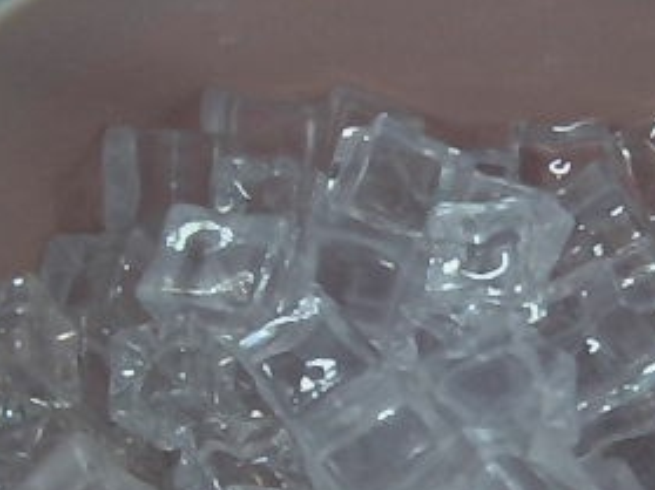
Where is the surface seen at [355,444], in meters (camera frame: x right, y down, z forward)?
(0.005, 0.034, 0.185)

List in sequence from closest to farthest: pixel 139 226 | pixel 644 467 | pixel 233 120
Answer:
pixel 644 467 → pixel 139 226 → pixel 233 120

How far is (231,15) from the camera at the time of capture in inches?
9.67

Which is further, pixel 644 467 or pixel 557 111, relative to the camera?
pixel 557 111

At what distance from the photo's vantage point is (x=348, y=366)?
19.8 cm

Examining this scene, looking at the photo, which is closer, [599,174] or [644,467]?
[644,467]

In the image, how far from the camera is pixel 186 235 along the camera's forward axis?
0.21m

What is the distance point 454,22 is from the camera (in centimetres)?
25.2

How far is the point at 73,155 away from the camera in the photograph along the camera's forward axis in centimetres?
23.1

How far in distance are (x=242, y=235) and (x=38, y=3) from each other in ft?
0.20

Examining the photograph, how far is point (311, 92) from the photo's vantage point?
0.26 meters

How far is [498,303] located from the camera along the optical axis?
205mm

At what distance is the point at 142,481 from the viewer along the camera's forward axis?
0.585ft

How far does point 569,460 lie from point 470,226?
0.05 meters

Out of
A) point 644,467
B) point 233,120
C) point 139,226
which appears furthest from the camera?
point 233,120

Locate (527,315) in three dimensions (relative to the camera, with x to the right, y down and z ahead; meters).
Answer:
(0.038, 0.013, 0.203)

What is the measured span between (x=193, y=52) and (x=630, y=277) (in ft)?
0.34

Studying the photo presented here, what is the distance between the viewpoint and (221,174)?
0.760ft

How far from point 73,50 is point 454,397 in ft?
0.34

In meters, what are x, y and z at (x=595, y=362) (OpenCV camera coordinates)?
(0.051, 0.022, 0.204)

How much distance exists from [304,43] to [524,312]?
86 millimetres

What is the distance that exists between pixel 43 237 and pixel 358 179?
0.06 meters
